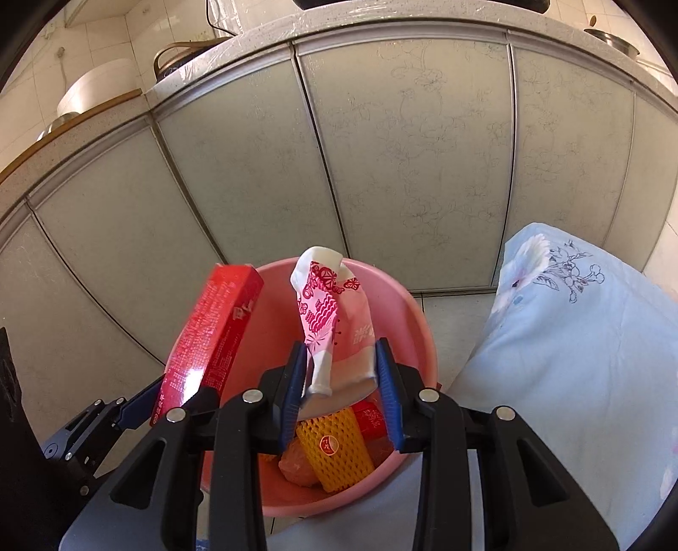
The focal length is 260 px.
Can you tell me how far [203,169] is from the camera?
518 millimetres

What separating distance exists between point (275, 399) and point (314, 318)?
0.052 metres

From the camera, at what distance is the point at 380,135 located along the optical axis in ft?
1.418

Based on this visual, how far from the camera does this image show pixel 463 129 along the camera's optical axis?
0.390m

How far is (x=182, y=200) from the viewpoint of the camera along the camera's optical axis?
1.830 ft

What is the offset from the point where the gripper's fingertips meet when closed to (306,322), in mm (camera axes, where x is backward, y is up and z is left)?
(0, 15, 18)

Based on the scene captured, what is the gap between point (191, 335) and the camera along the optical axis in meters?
0.152

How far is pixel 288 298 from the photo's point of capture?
27.1cm

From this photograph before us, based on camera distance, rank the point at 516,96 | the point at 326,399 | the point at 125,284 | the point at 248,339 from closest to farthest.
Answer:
the point at 326,399 → the point at 248,339 → the point at 516,96 → the point at 125,284

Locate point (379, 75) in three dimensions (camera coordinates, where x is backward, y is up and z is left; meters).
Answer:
(-0.346, 0.354, -0.069)

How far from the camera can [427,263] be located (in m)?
0.642

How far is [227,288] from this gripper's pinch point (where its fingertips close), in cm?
9.1

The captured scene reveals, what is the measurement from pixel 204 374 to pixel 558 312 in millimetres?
247

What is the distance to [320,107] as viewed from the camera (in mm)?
405

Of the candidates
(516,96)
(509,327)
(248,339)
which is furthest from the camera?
(516,96)

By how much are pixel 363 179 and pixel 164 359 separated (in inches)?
23.48

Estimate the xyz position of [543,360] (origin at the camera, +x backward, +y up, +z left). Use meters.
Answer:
(-0.132, -0.055, -0.139)

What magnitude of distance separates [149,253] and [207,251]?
204mm

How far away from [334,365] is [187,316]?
602mm

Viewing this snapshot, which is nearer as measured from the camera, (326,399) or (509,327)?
(326,399)

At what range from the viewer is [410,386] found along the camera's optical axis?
0.086 meters

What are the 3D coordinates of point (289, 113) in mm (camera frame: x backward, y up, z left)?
(-418, 316, 96)

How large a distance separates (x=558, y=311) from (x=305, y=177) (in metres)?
0.502

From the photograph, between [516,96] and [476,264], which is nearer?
[516,96]

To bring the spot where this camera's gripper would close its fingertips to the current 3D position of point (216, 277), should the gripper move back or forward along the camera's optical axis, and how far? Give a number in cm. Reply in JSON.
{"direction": "forward", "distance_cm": 4.6}

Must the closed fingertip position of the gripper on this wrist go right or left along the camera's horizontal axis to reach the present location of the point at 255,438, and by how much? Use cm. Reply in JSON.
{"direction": "left", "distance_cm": 2.6}
